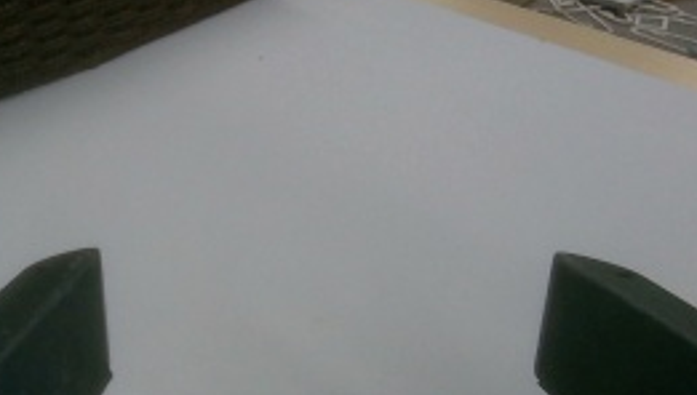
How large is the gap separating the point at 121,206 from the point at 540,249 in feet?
0.667

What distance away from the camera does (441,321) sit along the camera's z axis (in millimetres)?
243

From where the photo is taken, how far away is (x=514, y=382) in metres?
0.224

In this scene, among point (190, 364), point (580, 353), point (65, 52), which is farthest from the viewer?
point (65, 52)

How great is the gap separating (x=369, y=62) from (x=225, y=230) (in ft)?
0.625

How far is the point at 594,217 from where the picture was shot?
30.2 cm

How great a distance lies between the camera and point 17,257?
9.80 inches

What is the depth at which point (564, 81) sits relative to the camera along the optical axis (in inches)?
15.99

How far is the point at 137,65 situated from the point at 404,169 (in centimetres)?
20.5

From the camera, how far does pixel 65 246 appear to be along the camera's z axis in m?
0.257

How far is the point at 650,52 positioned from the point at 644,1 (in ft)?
6.339

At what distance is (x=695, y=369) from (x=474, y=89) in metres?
0.331

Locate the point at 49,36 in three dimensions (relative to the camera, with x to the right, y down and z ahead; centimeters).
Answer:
(-19.1, -10.4, 35.5)

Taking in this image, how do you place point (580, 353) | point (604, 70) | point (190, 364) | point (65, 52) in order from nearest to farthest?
point (580, 353) < point (190, 364) < point (65, 52) < point (604, 70)

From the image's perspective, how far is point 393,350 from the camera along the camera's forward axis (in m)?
0.230

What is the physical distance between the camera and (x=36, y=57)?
353 millimetres

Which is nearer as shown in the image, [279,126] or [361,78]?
[279,126]

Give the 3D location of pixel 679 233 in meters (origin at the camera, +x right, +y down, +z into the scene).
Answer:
(0.155, 0.018, 0.297)

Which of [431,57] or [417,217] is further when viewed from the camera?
[431,57]

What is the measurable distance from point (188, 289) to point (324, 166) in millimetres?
110

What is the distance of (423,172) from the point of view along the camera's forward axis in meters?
0.321

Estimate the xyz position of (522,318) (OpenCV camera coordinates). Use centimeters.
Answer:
(7.1, 5.1, 24.9)
